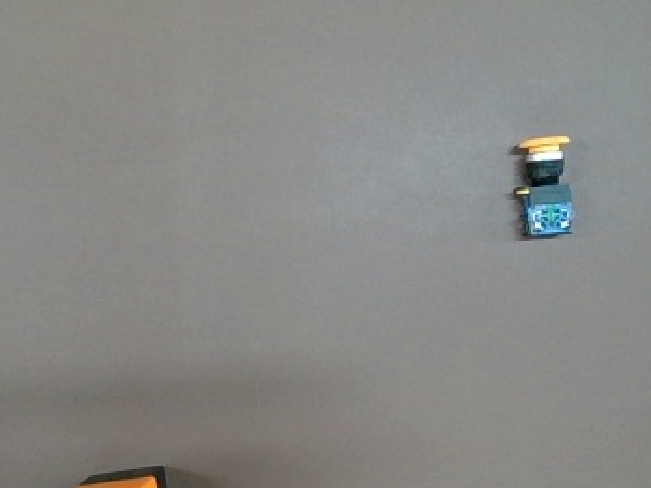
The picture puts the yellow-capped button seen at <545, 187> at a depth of 59 centimetres.
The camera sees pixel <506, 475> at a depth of 62 centimetres.
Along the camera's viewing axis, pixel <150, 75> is 62 centimetres out.
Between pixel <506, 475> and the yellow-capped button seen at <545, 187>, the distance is 25 centimetres.
